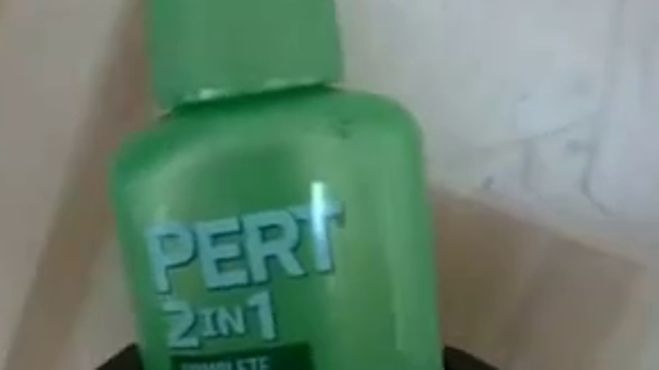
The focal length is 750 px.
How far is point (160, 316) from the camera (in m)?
0.079
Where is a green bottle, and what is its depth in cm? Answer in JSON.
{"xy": [267, 181], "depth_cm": 7.4}
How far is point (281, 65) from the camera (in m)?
0.076
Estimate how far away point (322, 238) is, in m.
0.074
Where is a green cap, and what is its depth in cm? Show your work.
Location: (242, 10)
Edges: (152, 36), (334, 7)
Size in pixels = sqrt((334 - 152)^2 + (36 - 7)^2) = 184 px
Actual size ≈ 2.0 cm
Depth = focal length * actual size / size in pixels = 750 * 2.0 / 184 = 8.2 cm
